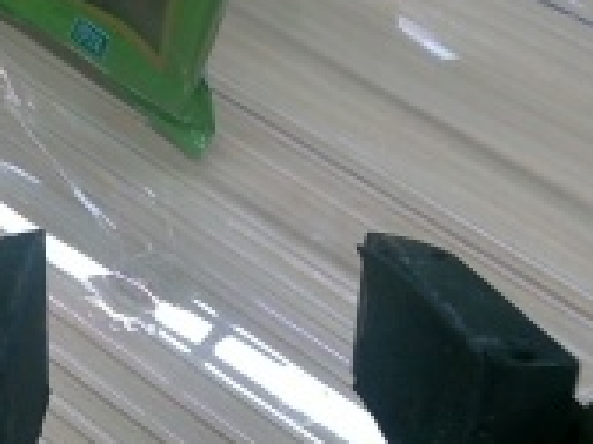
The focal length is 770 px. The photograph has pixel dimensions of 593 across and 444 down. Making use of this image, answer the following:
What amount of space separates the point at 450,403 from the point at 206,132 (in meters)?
0.154

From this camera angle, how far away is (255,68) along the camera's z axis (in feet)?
0.825

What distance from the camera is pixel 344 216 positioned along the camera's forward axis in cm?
23.0

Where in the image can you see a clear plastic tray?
(277, 350)

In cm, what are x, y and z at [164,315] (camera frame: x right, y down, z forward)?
(-3.5, 2.5, 19.9)

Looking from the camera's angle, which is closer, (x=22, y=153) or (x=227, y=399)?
(x=227, y=399)

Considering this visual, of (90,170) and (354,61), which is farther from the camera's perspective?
(354,61)

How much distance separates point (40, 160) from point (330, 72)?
99mm

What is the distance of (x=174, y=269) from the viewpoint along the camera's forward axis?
0.207m

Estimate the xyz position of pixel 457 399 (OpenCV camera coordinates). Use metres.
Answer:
(0.015, 0.018, 0.081)

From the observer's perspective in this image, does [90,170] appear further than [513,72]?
No

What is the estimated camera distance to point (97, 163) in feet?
0.716

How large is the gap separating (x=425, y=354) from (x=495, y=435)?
13 millimetres

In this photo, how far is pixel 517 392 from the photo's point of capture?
76mm

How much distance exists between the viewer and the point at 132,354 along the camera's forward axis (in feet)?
0.627

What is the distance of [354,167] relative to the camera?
24.0cm

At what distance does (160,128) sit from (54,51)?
45 mm

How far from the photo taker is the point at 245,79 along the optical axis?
24.8 centimetres
